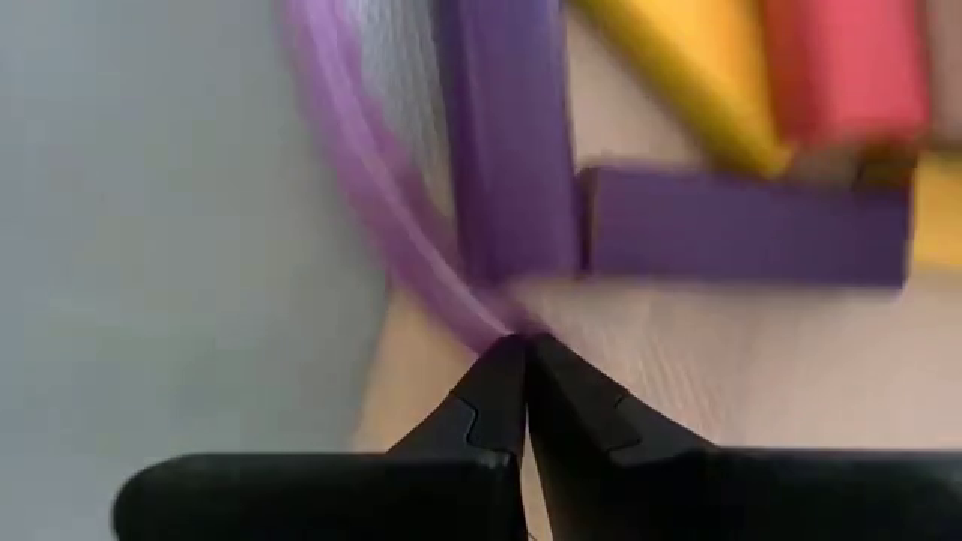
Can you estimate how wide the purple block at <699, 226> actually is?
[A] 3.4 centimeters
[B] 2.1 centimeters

B

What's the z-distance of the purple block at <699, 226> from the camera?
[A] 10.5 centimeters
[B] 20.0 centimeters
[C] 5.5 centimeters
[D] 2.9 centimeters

A

